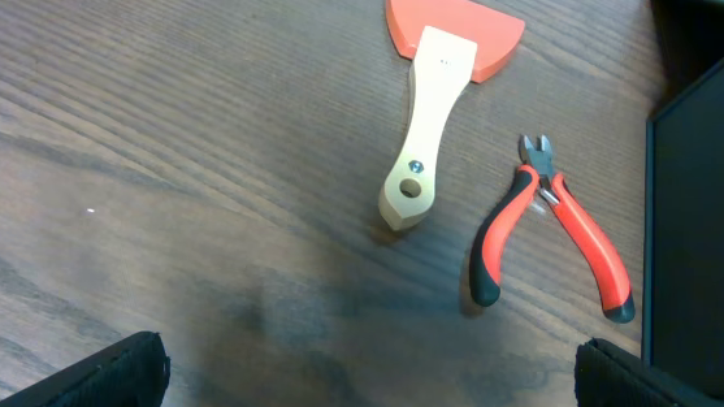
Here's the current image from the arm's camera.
Between the surface at <329, 392> and the surface at <187, 122>, the lens is nearest to the surface at <329, 392>.
The surface at <303, 185> lies at roughly 20.8 cm from the camera.
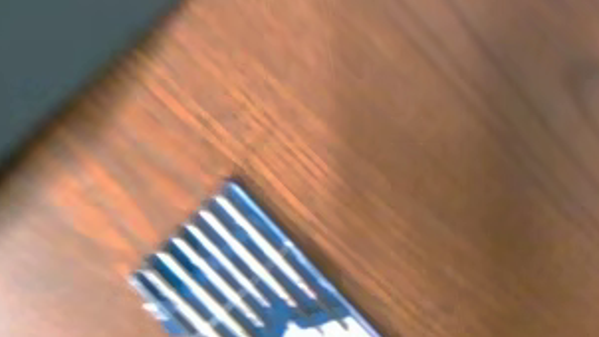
Between the surface at <54, 201> and the surface at <540, 14>, the lens is nearest to the surface at <54, 201>.
The surface at <524, 211> lies at roughly 38.1 cm from the camera.
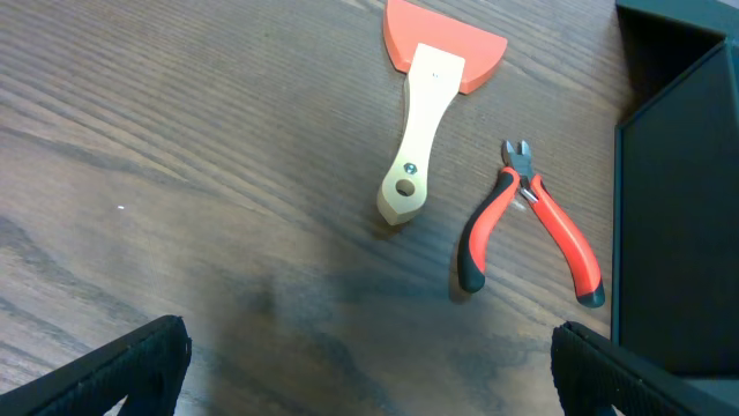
Between the surface at <49, 266> and the surface at <76, 47>, the lens is nearest to the surface at <49, 266>.
The surface at <186, 312> lies at roughly 16.8 cm from the camera.
